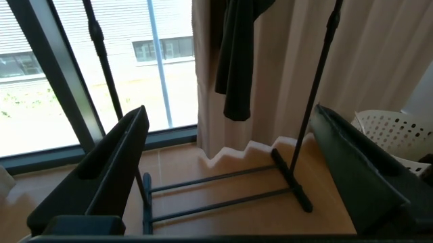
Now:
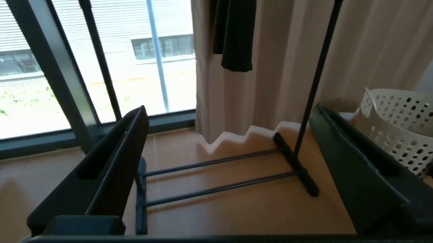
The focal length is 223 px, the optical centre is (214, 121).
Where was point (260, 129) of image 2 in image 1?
[259, 144]
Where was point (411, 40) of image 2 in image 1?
[400, 62]
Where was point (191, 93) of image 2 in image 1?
[193, 110]
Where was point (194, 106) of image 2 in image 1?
[196, 122]
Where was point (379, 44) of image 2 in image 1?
[370, 67]
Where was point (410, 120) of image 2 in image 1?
[398, 139]
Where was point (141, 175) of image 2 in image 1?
[147, 190]
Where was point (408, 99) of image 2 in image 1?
[397, 120]
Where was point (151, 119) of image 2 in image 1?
[156, 134]
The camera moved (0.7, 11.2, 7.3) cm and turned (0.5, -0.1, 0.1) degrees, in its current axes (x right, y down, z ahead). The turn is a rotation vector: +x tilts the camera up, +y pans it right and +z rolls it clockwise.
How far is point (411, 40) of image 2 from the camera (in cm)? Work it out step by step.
In image 1: (400, 62)
Lens distortion: small
Corrected for the turn = (400, 62) rotated by (-0.5, 0.1, -0.1) degrees = (400, 64)
Parallax in y = 64 − 40 = 24 px
Pixels from centre = 64 − 121 = -57 px
Depth = (focal length × move down − pixels from centre × move ahead) / parallax = (223 × 11.2 − (-57) × 7.3) / 24 = (2497.6 − (-416.1)) / 24 = 2913.7 / 24 = 121.4 cm
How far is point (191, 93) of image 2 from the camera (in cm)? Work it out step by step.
In image 1: (193, 110)
Lens distortion: small
Corrected for the turn = (193, 110) rotated by (-0.5, 0.1, -0.1) degrees = (193, 112)
Parallax in y = 112 − 93 = 19 px
Pixels from centre = 112 − 121 = -9 px
Depth = (focal length × move down − pixels from centre × move ahead) / parallax = (223 × 11.2 − (-9) × 7.3) / 19 = (2497.6 − (-65.7)) / 19 = 2563.3 / 19 = 134.9 cm
